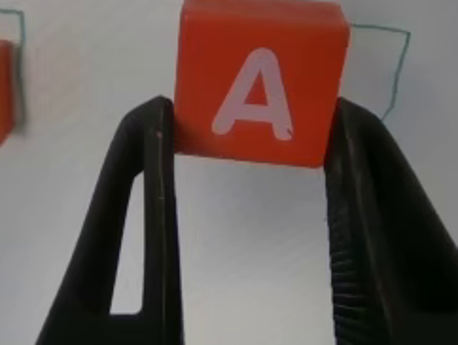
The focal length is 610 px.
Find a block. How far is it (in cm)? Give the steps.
Position in the image: (262, 42)
Edges: (177, 70), (337, 87)
Size in the image = sqrt((337 - 177)^2 + (87 - 70)^2) = 161 px
Real size ≈ 3.0 cm
Distance from the camera = focal length * real size / size in the image = 610 * 3.0 / 161 = 11.4 cm
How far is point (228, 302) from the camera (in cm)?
21.9
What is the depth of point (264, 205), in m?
0.201
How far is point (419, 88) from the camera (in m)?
0.181
